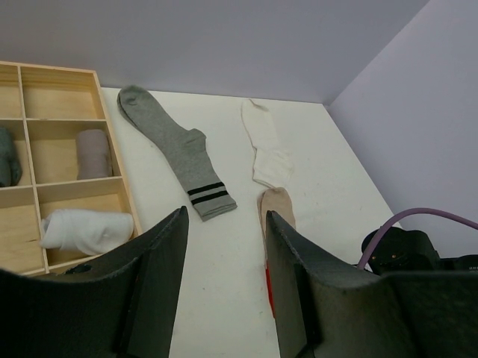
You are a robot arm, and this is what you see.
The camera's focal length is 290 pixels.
In reality, the greyish roll @ (93, 153) is 4 centimeters wide.
Comparing the greyish roll @ (93, 153) with the white roll @ (86, 230), the nearer to the camera is the white roll.
